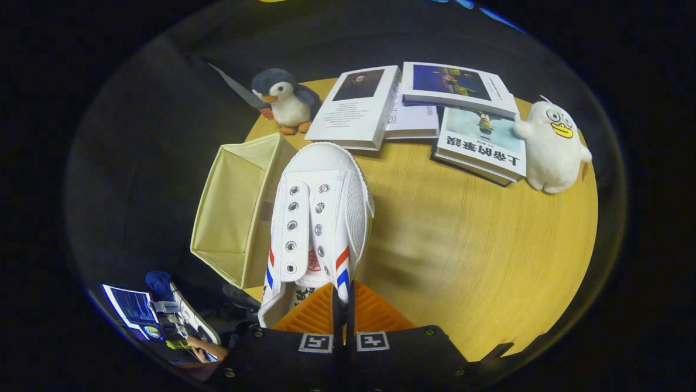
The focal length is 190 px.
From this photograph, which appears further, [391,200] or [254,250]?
[391,200]

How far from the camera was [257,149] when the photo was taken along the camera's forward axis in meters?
0.316

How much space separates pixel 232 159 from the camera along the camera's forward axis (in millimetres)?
377

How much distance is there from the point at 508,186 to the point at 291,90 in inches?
20.55

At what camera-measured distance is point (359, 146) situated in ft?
1.120

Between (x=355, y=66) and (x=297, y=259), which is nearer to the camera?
(x=297, y=259)

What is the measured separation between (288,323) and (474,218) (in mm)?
345

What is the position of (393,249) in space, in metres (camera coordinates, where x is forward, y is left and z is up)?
(0.328, -0.082, -0.110)

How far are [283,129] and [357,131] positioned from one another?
0.280 metres

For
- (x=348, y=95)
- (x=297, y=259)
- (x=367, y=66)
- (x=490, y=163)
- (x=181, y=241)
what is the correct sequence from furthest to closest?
(x=181, y=241)
(x=367, y=66)
(x=348, y=95)
(x=490, y=163)
(x=297, y=259)

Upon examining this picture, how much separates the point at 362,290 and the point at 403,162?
0.318 m

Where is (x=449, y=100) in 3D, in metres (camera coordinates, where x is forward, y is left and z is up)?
(0.279, -0.188, 0.207)

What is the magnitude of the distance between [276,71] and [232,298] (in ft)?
4.055

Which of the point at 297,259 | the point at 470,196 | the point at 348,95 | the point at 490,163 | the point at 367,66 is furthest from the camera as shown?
the point at 367,66

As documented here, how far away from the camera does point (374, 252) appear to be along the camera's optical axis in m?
0.338

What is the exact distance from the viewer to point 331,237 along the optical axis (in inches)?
4.82

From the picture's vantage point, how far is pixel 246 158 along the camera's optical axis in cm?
38.4

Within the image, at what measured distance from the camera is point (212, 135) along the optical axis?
29.25 inches

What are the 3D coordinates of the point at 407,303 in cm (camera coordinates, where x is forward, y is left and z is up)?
(28.4, -11.0, -22.0)

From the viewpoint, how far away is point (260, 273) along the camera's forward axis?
0.256m

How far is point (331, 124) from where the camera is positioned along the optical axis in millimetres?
369

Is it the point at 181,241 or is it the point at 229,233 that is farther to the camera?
the point at 181,241

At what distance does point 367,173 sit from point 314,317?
342mm
